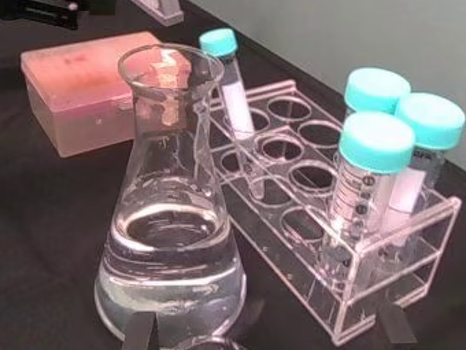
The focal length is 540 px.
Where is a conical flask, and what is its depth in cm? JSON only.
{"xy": [169, 261], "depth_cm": 26.4}
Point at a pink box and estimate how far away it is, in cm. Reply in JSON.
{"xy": [77, 92], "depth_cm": 40.1}
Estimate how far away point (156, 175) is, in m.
0.25
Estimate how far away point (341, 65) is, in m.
1.05
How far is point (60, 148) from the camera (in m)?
0.41
